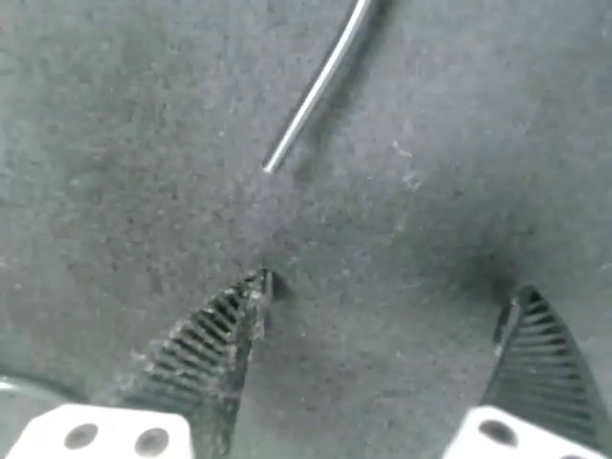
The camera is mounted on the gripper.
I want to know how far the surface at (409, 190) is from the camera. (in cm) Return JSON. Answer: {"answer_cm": 10.5}
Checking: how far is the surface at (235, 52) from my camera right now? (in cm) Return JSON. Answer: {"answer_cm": 9.5}
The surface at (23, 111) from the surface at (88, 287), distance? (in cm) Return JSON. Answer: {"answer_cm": 4.9}
